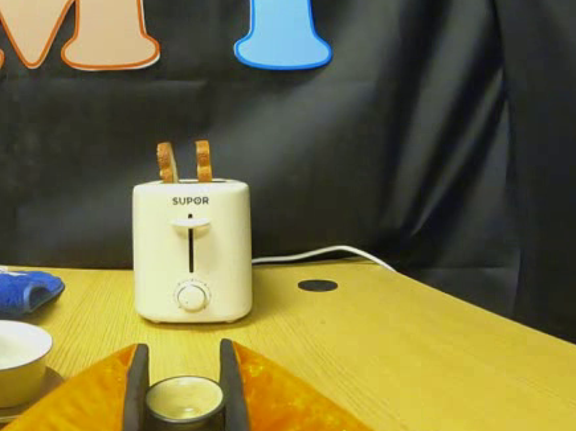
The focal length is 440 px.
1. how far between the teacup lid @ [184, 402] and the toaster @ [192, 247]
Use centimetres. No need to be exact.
31 centimeters
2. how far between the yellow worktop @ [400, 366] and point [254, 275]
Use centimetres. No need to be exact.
36 centimeters
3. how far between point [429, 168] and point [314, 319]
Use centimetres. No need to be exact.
38 centimeters
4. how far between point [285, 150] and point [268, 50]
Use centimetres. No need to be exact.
19 centimeters
